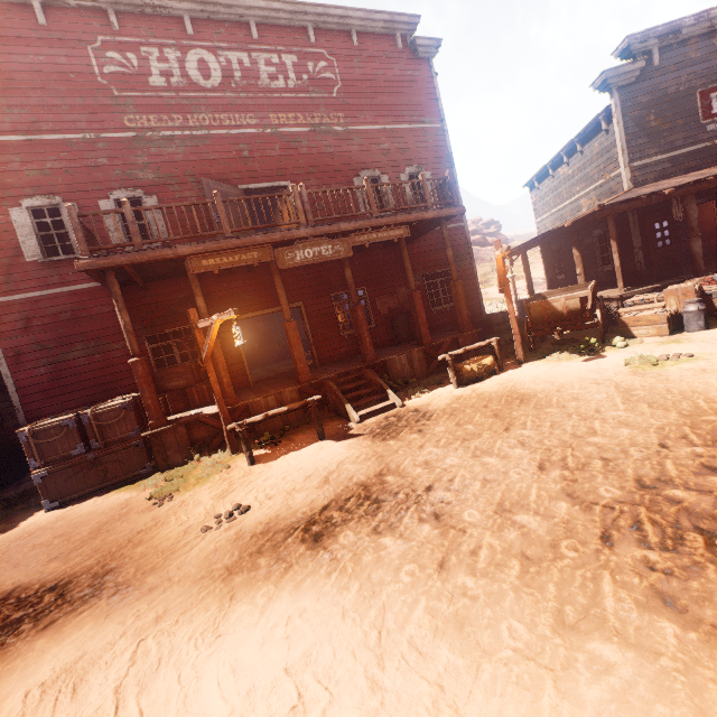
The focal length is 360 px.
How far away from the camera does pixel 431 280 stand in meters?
14.4

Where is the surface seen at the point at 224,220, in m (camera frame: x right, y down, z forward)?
(-3.15, -3.26, 8.45)

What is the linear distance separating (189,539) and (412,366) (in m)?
7.43

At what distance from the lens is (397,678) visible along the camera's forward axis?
2354 millimetres

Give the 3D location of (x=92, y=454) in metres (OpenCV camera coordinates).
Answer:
(-5.81, 2.09, 7.82)

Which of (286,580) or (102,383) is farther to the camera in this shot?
(102,383)

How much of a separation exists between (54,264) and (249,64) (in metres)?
8.68

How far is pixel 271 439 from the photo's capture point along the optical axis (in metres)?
8.02

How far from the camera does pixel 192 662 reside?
2.84 metres

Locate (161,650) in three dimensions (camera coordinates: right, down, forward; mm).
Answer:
(-1689, 2507, 3080)

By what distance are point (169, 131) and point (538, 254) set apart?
153 feet

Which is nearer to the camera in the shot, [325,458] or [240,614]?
[240,614]

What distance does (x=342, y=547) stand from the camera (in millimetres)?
3867

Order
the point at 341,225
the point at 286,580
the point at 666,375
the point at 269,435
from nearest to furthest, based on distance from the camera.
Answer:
the point at 286,580 → the point at 666,375 → the point at 269,435 → the point at 341,225

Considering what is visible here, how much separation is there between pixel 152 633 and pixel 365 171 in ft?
45.5

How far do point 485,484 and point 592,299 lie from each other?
757 centimetres

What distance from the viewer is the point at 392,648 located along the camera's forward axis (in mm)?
2566

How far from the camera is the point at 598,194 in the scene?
46.3ft

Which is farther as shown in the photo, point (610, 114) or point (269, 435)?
point (610, 114)

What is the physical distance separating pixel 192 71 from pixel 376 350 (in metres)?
10.5

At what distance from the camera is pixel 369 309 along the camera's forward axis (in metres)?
13.4

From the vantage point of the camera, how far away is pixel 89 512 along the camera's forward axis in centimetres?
684

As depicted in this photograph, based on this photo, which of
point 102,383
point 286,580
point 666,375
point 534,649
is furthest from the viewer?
point 102,383
